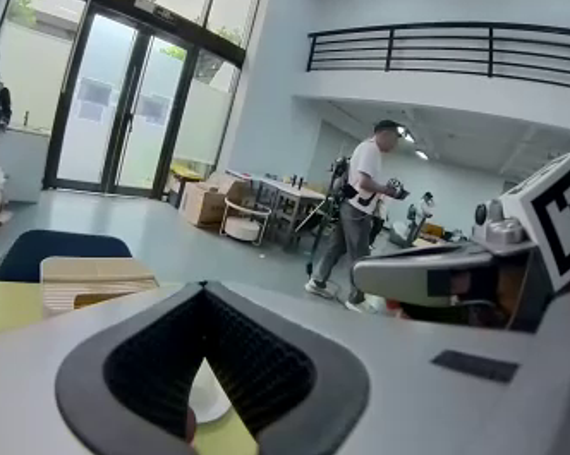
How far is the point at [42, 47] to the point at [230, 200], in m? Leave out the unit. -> 3.12
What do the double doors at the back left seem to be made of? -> They seem to be made of glass panels set in dark frames.
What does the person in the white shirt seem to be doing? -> They seem to be walking through the room while holding a dark device in front of them.
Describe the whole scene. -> A wide-angle view from a gripper shows a bright indoor workspace with glass doors on the left and a railed balcony at the upper right. Someone in a white top and a dark cap is walking past tables, cardboard boxes and equipment. Two dark, curved gripper fingers fill the lower foreground, with a dark blue chair back to the left and part of a black-and-white marker at the right edge.
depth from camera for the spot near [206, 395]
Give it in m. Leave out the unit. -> 0.43
